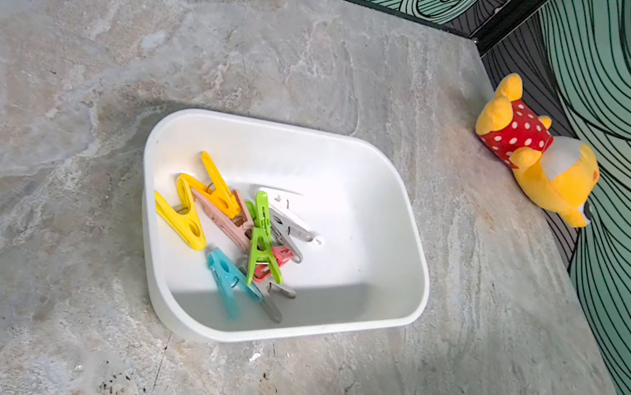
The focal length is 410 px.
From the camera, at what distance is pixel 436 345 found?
0.443 meters

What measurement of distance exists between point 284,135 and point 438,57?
439mm

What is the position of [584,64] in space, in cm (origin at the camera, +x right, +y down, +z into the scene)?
(40.8, -18.4, 74.6)

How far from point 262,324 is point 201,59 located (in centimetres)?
26.2

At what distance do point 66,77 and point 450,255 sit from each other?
1.457 ft

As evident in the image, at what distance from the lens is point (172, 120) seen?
29.5cm

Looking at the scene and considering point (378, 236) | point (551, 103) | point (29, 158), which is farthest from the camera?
point (551, 103)

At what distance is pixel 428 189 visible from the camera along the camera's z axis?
55.5 centimetres

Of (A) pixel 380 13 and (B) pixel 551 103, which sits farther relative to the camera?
(B) pixel 551 103

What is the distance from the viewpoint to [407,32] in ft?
2.277

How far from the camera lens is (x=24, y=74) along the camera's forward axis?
314 millimetres

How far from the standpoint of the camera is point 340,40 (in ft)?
1.929

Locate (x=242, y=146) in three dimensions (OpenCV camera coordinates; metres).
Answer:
(-0.065, -0.039, 0.358)

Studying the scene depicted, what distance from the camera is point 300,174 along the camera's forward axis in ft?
1.359

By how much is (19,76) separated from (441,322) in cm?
45.8

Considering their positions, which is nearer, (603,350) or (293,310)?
(293,310)

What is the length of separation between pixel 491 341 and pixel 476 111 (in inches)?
13.83

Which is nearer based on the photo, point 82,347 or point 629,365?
point 82,347

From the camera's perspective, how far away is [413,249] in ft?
1.309

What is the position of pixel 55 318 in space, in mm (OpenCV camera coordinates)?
(-178, 76, 249)

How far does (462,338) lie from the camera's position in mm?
471

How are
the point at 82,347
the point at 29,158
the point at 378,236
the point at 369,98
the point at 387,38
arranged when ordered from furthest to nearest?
the point at 387,38 > the point at 369,98 > the point at 378,236 > the point at 29,158 > the point at 82,347

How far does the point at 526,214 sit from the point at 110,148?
58.3 cm
